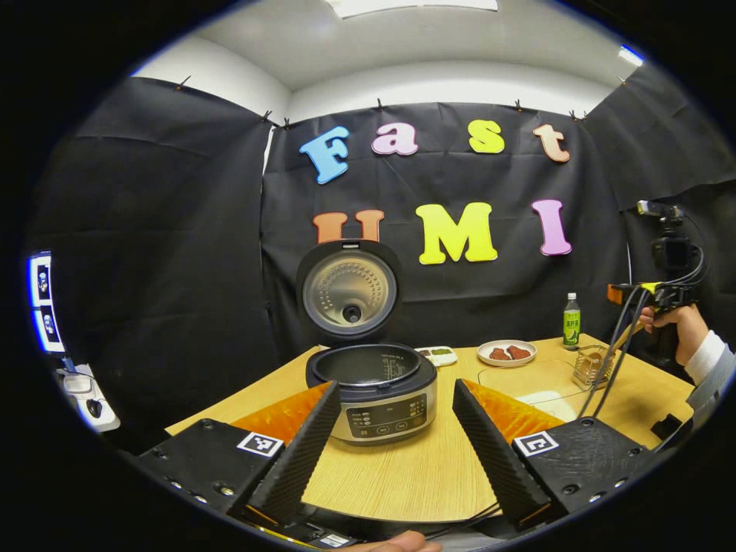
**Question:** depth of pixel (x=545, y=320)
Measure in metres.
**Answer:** The depth is 0.814 metres.

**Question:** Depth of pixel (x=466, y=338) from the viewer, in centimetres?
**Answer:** The camera is 93.1 centimetres from pixel (x=466, y=338).

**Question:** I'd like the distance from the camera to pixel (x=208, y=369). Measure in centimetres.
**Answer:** Around 75.4 centimetres.

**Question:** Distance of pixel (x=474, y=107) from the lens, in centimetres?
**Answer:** Somewhere near 93.1 centimetres.

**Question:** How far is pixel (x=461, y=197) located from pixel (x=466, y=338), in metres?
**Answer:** Best guess: 0.690 metres.

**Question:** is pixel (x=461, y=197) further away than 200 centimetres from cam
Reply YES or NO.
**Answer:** NO.

